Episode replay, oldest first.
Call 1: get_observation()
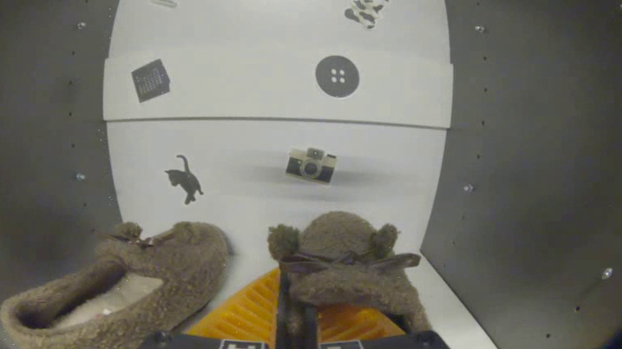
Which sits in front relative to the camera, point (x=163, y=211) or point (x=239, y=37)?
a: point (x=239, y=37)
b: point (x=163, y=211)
a: point (x=239, y=37)

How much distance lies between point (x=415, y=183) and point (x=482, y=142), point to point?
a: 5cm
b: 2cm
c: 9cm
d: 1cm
c: 9cm

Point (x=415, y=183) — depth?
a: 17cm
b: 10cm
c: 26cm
c: 26cm

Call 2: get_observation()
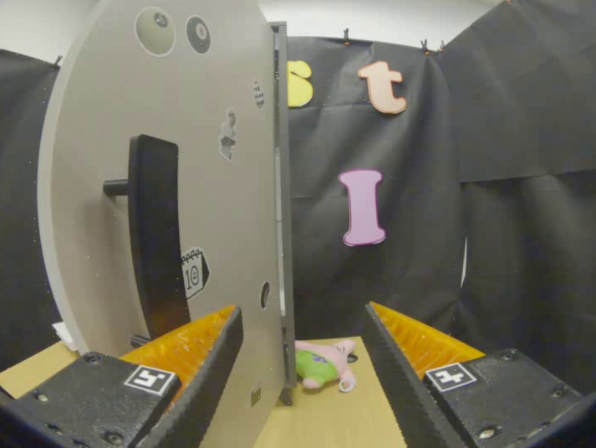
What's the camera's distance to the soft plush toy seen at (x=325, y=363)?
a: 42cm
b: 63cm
b: 63cm

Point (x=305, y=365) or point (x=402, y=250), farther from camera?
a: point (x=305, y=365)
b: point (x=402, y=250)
b: point (x=402, y=250)

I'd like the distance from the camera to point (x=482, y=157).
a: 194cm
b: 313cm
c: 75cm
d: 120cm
c: 75cm

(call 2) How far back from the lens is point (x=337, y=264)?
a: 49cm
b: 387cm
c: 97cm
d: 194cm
c: 97cm

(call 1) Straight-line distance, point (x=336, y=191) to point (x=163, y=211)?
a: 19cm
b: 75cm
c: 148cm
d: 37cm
a: 19cm

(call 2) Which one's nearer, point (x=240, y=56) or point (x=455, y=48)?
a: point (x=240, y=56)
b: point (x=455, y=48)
a: point (x=240, y=56)

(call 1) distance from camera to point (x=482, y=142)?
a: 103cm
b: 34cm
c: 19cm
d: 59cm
c: 19cm

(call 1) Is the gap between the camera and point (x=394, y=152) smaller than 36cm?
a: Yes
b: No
a: Yes

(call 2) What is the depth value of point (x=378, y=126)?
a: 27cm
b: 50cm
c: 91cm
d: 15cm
c: 91cm

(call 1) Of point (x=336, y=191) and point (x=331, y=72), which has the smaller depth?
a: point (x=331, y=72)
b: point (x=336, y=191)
a: point (x=331, y=72)

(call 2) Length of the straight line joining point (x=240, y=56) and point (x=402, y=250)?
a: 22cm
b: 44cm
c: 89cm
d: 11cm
c: 89cm

